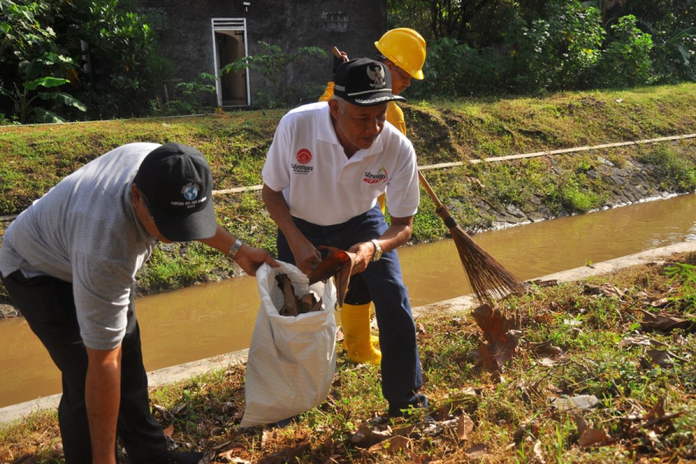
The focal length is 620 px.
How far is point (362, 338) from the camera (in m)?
3.90
